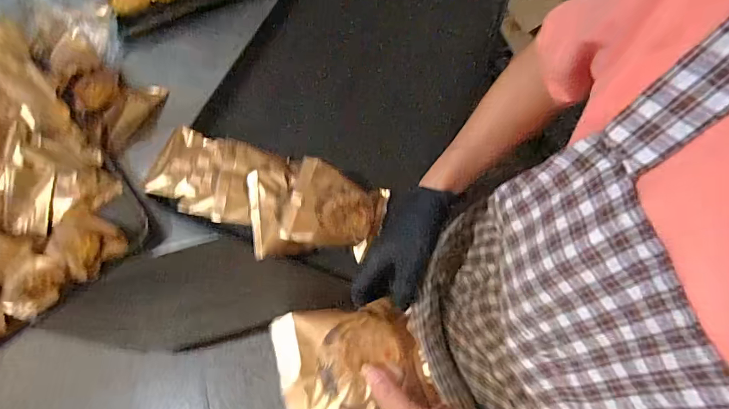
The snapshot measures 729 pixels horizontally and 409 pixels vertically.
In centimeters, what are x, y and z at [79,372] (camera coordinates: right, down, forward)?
(-98.3, 57.9, 134.4)

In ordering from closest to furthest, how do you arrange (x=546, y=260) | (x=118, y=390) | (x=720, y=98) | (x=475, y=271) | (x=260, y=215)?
1. (x=720, y=98)
2. (x=546, y=260)
3. (x=475, y=271)
4. (x=260, y=215)
5. (x=118, y=390)

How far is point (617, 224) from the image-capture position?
0.23m

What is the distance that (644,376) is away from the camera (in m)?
0.23

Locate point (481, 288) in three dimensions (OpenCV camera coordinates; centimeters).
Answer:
(10.9, 8.0, 40.3)

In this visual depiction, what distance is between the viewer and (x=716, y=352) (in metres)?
0.19

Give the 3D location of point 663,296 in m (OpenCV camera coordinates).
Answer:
(0.143, 0.045, 0.211)

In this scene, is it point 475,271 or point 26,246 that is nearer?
point 475,271

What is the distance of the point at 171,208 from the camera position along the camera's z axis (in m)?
0.60

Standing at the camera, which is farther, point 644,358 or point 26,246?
point 26,246

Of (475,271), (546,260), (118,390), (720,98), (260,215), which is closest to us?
(720,98)

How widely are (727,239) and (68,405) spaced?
1693 mm

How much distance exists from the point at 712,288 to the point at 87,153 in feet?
2.51

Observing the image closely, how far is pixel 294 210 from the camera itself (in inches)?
20.91

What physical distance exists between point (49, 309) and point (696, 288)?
0.69 metres

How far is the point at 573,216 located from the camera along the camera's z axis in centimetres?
24.8

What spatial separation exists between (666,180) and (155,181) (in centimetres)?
60.4

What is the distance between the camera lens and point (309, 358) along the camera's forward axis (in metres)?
0.36

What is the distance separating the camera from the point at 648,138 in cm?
21.6

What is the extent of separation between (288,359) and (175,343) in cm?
95.2

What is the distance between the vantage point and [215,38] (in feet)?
2.65

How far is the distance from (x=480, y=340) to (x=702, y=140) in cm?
25.4
